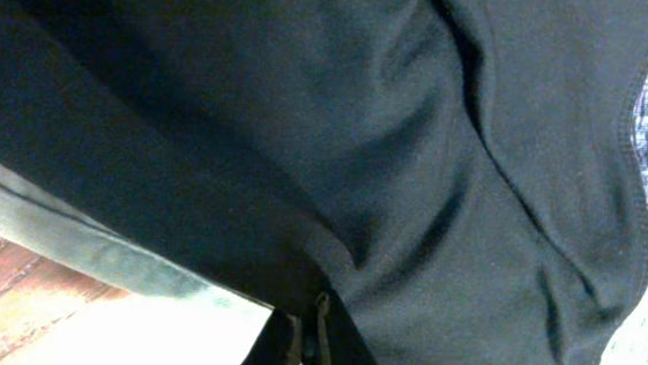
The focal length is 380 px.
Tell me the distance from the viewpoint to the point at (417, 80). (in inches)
4.3
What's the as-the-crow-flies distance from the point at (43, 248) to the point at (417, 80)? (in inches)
4.3
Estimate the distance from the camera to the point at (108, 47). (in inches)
3.4
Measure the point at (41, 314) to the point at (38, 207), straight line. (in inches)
1.3
